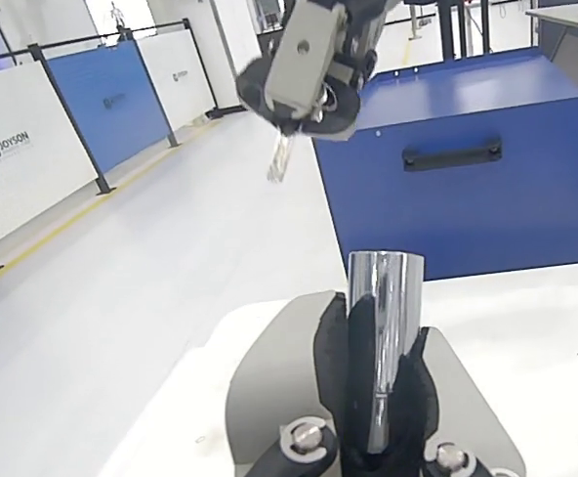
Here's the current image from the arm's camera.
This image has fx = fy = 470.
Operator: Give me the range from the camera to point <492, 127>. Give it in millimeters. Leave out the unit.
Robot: 650
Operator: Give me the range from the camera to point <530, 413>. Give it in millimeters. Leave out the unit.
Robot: 405
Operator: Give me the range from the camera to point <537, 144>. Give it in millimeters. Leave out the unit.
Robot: 636
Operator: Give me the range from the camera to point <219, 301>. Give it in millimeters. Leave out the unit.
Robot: 2148
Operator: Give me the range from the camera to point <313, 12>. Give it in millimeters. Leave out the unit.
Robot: 226
